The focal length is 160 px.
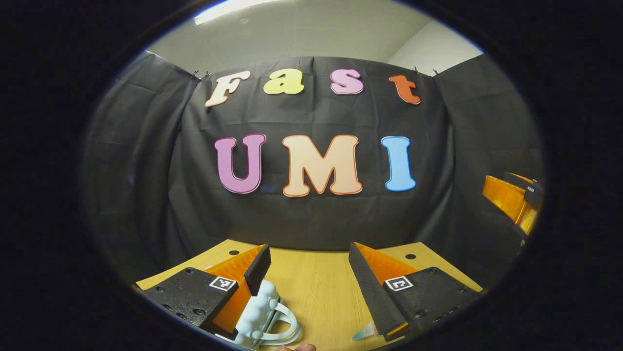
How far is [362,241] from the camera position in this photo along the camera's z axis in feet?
2.20

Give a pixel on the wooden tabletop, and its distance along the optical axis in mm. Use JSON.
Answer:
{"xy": [316, 287], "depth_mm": 388}

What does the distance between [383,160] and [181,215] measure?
4.045 feet

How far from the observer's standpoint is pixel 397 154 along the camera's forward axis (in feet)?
2.17

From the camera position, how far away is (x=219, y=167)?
0.69 m

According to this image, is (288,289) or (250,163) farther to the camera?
(250,163)

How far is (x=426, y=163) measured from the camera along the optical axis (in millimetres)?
659

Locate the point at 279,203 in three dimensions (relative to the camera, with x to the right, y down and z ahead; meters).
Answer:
(-0.142, 0.125, 0.686)

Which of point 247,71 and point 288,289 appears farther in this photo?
point 247,71

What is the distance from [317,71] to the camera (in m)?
0.68

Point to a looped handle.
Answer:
(293, 321)

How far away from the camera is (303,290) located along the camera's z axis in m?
0.37

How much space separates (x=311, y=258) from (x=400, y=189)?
545mm

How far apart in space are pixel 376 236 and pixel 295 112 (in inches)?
31.13

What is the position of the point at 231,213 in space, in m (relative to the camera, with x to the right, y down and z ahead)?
(-0.404, 0.200, 0.705)

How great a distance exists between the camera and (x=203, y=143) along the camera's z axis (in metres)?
0.71

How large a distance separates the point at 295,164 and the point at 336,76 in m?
0.61

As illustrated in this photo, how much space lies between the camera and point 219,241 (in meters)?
0.74
